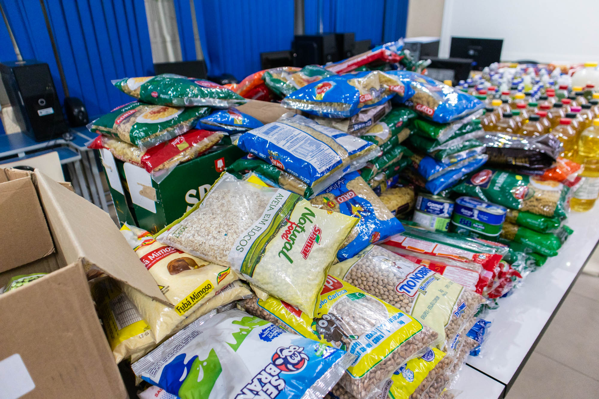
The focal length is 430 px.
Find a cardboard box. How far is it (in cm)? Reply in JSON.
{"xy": [177, 184], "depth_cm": 67.9}
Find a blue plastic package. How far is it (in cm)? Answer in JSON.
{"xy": [308, 150], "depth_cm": 65.8}
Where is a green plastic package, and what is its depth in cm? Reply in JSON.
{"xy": [517, 192], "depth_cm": 83.7}
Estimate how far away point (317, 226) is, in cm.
57.1
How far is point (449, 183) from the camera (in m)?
0.85
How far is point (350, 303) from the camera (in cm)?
54.1
